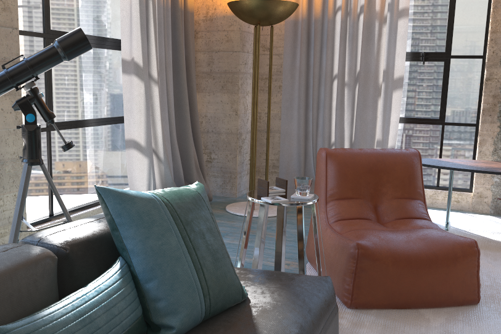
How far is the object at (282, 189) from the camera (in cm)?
266.5
